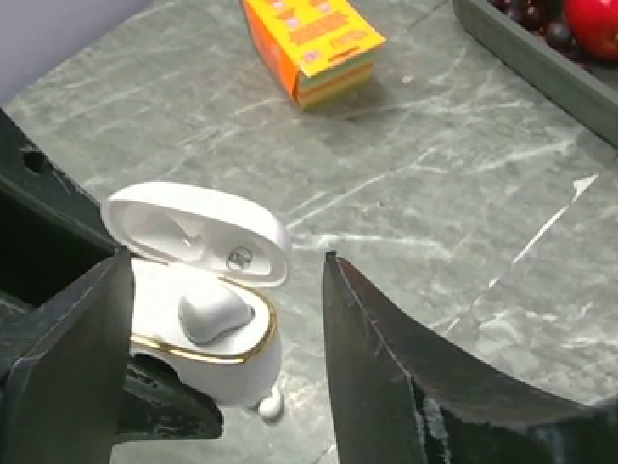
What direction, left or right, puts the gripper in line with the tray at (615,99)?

right

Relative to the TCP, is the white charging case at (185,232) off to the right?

no

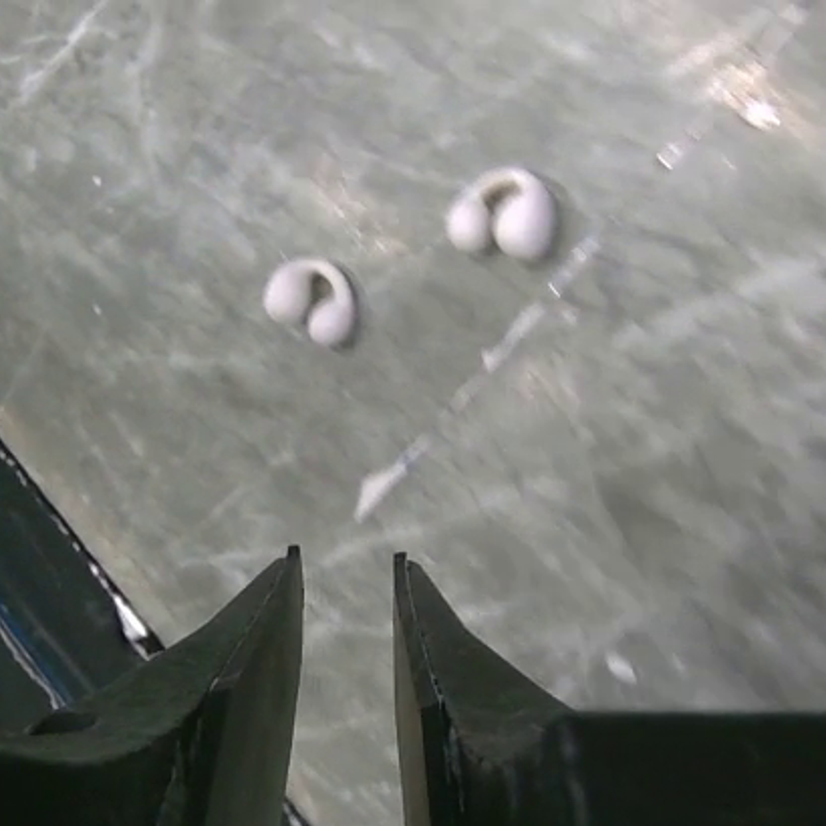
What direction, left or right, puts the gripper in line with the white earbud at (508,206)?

right

